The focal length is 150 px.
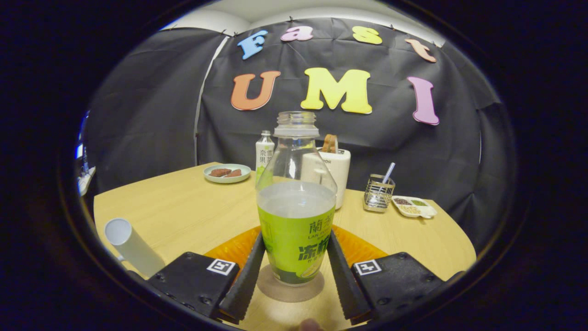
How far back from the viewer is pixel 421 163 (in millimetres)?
474

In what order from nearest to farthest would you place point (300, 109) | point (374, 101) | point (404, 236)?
point (404, 236)
point (374, 101)
point (300, 109)

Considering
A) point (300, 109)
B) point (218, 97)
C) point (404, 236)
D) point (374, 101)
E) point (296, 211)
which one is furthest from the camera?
point (218, 97)

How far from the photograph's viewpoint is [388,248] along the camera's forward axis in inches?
8.73

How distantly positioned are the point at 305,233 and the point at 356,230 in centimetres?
26.5

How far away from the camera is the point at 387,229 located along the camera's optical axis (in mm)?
290

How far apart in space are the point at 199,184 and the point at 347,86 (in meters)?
0.769

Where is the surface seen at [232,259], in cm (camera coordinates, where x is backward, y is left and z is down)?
(-7.8, 4.7, 7.4)

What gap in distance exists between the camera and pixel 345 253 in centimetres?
8.9

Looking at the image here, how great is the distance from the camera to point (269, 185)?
0.327 ft

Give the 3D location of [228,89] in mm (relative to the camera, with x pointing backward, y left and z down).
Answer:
(-712, 430, -561)

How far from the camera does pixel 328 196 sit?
99mm

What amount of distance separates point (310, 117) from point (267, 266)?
0.764 feet

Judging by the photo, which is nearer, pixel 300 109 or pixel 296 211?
pixel 296 211

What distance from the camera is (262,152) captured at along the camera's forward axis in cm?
44.0

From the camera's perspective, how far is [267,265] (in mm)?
175

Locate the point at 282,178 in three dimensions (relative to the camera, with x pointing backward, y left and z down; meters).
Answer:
(-0.098, 0.011, 0.007)

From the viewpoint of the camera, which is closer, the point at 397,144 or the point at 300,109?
the point at 397,144

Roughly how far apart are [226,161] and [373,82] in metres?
0.907

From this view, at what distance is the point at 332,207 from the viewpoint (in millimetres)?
102

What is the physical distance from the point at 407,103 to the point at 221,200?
0.822 meters

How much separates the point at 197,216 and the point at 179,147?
80.4cm
